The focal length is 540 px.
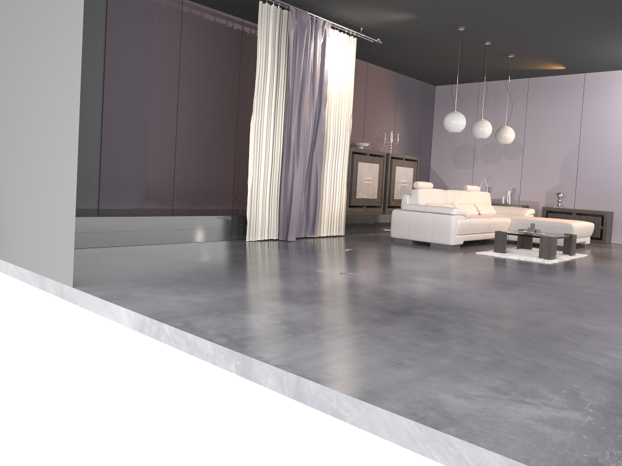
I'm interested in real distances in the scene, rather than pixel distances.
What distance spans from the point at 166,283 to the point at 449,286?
7.06 ft

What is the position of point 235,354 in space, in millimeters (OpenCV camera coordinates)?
(-325, 643, 2330)

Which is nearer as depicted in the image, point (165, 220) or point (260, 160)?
point (165, 220)

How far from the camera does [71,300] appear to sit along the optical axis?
340cm

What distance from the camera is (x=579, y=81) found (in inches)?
383

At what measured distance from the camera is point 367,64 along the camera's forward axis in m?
9.82

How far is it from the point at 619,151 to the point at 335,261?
263 inches

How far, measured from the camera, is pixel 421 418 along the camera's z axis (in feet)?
5.79

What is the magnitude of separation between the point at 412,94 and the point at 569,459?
1004 cm

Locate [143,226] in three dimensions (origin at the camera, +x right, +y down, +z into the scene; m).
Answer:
(-1.73, 0.21, 5.56)

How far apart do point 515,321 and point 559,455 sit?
1.68 meters

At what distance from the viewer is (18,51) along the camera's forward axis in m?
4.02

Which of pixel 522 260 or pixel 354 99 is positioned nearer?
pixel 522 260

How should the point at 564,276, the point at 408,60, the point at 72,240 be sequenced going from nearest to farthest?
the point at 72,240 < the point at 564,276 < the point at 408,60

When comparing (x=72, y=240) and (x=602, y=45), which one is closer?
(x=72, y=240)

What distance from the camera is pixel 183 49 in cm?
692

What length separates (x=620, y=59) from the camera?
860 centimetres

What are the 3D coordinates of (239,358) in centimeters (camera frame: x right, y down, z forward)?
(-31, 65, 232)

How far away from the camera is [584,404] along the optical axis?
196 centimetres

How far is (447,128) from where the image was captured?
7405mm

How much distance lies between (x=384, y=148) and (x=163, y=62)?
5.00 metres

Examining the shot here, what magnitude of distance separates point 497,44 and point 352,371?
285 inches

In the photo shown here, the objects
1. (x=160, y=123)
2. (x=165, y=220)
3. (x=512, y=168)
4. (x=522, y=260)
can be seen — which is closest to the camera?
(x=165, y=220)
